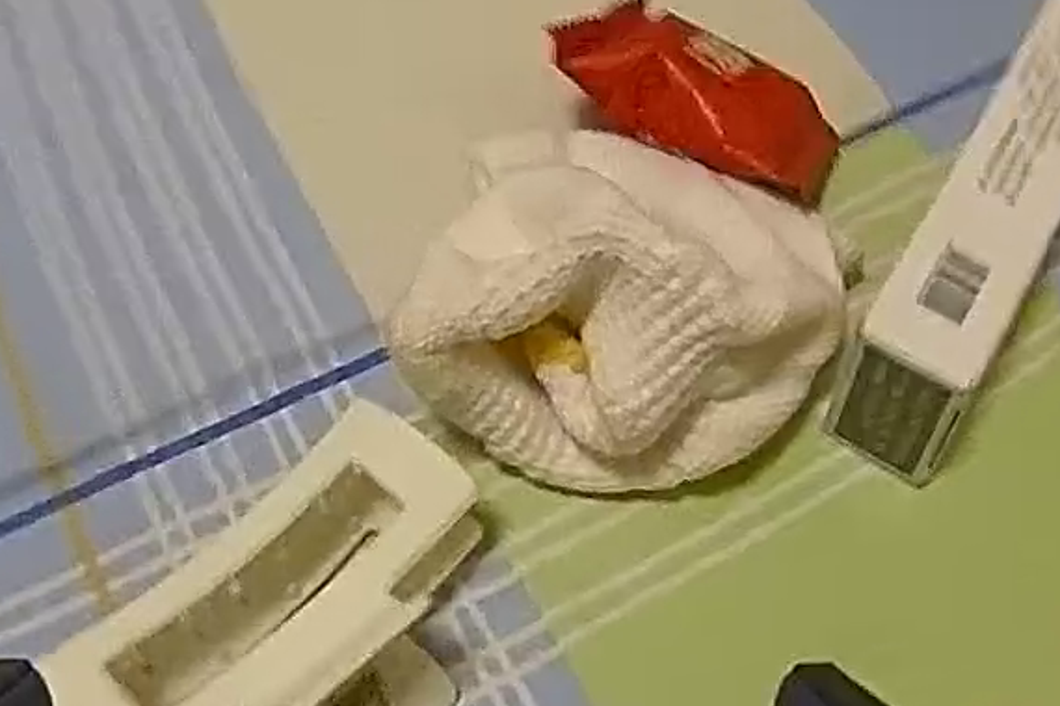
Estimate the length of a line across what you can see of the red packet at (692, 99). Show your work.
True span ≈ 7.2 cm
Opposite edges: (554, 25), (831, 174)
Span in the image = √((831 - 554)² + (174 - 25)²) = 315 px
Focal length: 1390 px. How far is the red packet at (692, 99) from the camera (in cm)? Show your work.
Depth = focal length · true span / span in the image = 1390 · 7.2 / 315 = 31.8 cm
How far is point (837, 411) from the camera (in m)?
0.277
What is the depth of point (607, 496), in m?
0.276
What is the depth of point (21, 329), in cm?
29.4
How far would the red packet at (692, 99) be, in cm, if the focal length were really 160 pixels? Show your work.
Depth = focal length · true span / span in the image = 160 · 7.2 / 315 = 3.7 cm
